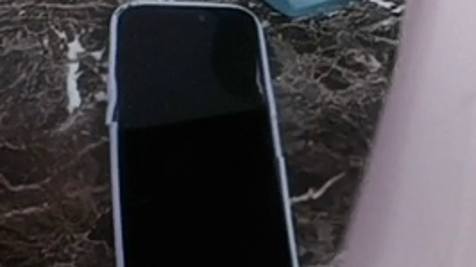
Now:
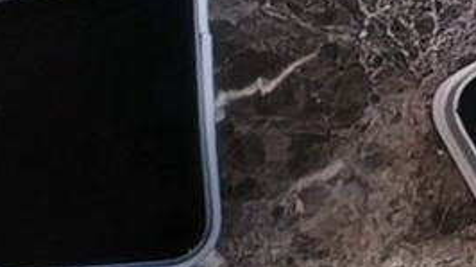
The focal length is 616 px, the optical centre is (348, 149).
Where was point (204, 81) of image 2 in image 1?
[283, 187]
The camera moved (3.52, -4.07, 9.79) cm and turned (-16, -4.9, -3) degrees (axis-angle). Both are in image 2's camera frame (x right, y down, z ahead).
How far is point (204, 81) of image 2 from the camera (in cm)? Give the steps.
In image 1: (283, 187)
Lens distortion: small
With the camera's turn undone = (283, 187) rotated by (16, 4.9, 3) degrees = (338, 11)
Disparity in x = 338 - 204 = 134 px
Pixels from centre = 338 - 348 = -10 px
Depth = (focal length * move right - pixels from centre * move ahead) / disparity = (616 * 3.52 - (-10) * 9.79) / 134 = (2168.32 - (-97.9)) / 134 = 2266.22 / 134 = 16.9 cm
